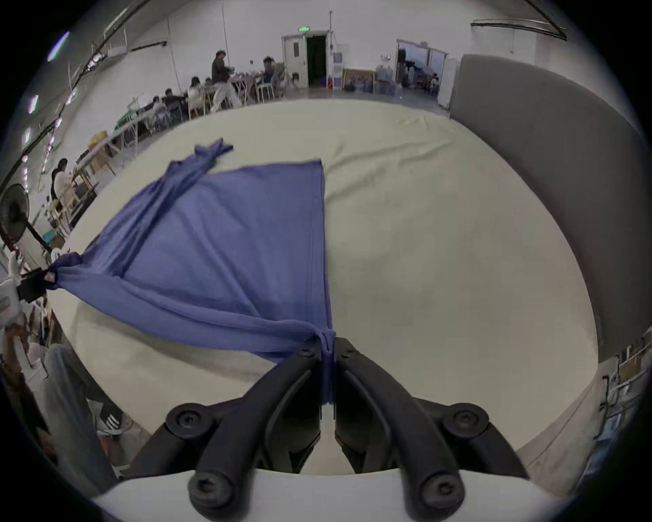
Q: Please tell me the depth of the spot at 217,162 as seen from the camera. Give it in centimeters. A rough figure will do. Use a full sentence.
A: The estimated depth of the spot at 217,162 from the camera is 40 cm.
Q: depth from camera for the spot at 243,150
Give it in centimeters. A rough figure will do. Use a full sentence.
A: Along the camera's viewing axis, the spot at 243,150 is 43 cm out.
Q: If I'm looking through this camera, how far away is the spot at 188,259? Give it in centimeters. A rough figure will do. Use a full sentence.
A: From the viewpoint of this photo, the spot at 188,259 is 23 cm away.
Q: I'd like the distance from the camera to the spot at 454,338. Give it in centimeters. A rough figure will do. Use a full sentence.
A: Relative to the camera, the spot at 454,338 sits at a depth of 17 cm.
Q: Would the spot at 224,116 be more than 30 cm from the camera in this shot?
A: yep
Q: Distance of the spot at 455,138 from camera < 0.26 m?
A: nope
